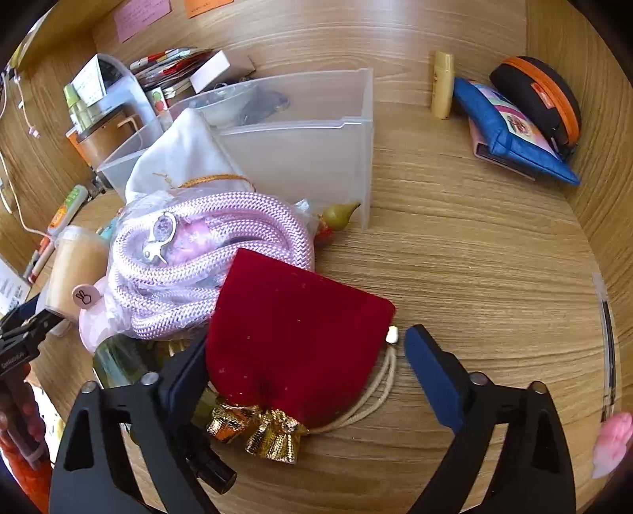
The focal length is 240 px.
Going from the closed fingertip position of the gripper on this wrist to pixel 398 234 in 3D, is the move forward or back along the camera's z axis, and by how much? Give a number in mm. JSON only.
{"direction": "forward", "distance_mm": 27}

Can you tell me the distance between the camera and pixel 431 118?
266mm

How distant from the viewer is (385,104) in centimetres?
30.2

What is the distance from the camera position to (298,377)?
9.0 centimetres

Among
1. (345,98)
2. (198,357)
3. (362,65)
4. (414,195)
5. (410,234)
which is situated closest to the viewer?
(198,357)

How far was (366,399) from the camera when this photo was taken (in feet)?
0.334

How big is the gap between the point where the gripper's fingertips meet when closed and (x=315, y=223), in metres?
0.059

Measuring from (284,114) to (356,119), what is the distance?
18.5 centimetres

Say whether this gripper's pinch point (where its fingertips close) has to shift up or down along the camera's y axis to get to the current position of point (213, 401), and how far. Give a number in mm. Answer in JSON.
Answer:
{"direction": "down", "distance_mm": 24}

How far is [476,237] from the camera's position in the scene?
14.7cm

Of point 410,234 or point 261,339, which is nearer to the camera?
point 261,339

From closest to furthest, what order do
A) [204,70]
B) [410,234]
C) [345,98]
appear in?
[410,234], [345,98], [204,70]

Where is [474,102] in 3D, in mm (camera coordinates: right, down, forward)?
(178, -176, 180)

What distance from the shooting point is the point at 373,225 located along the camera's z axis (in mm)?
163

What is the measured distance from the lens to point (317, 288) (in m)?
0.091

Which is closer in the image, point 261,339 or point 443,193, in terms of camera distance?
point 261,339

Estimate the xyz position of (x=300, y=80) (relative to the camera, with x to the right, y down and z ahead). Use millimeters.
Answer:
(-13, -198, 211)

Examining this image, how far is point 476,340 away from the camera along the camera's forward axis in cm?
10.8

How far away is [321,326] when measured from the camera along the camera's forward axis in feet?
0.305

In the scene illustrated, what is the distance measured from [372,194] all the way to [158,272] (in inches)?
6.17

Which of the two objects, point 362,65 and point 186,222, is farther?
point 362,65

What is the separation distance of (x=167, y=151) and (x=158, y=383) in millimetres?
126

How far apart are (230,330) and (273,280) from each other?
0.081 feet

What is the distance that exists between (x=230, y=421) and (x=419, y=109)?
0.408 meters

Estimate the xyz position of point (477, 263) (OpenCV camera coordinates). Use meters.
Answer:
(0.108, 0.000, 0.135)

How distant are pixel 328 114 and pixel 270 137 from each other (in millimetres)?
159

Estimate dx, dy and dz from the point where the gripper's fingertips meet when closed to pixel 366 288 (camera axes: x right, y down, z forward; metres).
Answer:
(0.030, -0.022, 0.007)
